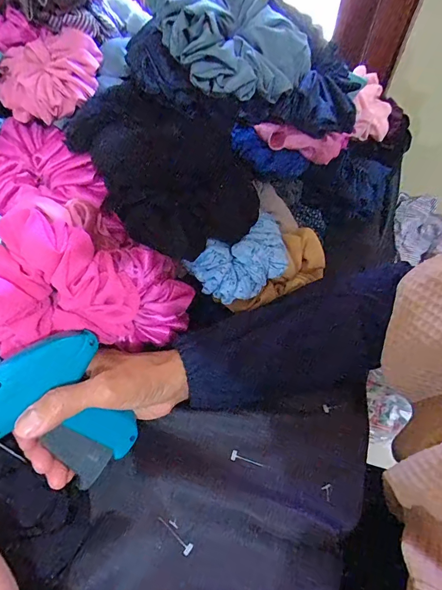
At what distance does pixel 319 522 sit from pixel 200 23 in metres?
0.38

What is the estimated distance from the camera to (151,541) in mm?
282

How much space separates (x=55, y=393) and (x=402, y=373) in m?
0.28

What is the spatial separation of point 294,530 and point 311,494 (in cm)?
3.1

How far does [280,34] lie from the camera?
293mm

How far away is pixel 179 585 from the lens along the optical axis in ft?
0.88

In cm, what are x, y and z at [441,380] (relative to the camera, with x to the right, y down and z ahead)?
(17.2, 6.7, 28.8)

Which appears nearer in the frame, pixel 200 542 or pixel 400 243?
pixel 200 542

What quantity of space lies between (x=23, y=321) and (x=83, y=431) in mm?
95

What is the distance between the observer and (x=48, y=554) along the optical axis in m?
0.26

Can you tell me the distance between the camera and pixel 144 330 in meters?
0.34

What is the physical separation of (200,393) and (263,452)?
0.07 m

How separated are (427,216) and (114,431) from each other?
0.66 metres

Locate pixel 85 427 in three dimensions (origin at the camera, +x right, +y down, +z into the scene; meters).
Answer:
(-0.103, 0.101, 0.282)

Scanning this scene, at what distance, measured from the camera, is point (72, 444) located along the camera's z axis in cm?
27.8

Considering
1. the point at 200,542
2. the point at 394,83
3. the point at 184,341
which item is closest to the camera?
the point at 200,542

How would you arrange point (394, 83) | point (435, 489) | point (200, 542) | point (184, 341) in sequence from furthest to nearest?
point (394, 83)
point (184, 341)
point (200, 542)
point (435, 489)

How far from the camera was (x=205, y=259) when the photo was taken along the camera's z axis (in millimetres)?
341

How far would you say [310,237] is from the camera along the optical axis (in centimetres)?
38.0

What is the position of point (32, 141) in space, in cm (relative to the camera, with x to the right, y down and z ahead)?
(-17.9, -14.6, 35.1)

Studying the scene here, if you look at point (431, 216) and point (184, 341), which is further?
point (431, 216)

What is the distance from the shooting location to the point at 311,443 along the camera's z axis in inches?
12.88

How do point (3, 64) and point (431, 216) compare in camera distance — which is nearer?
point (3, 64)
